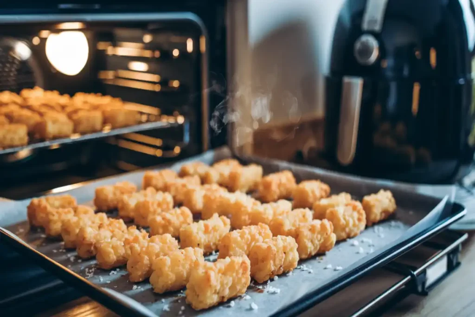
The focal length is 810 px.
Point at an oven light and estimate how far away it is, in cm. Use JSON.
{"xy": [67, 51], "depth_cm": 96.6}
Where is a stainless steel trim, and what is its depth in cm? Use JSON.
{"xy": [349, 119], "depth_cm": 99.4}
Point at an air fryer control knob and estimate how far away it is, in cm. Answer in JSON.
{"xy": [367, 50], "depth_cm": 95.5}
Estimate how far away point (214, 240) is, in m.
0.805
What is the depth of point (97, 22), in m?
0.873
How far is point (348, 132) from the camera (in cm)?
99.8
